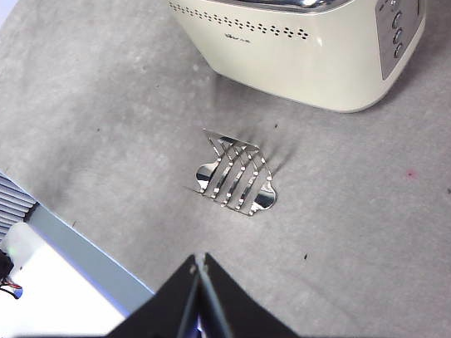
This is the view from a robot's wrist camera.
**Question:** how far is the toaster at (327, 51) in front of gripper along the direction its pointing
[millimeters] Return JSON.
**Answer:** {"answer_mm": 236}

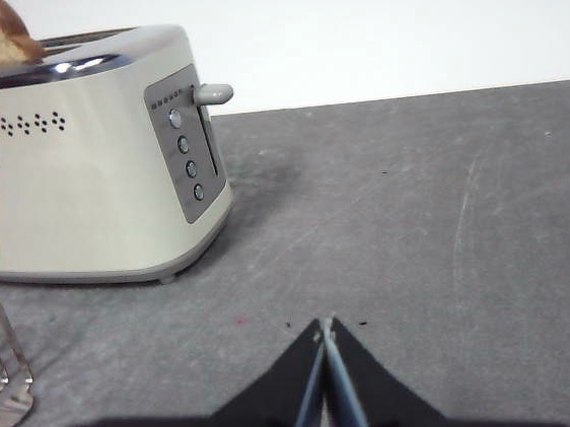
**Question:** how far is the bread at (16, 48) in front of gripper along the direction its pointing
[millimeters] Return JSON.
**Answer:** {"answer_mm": 232}

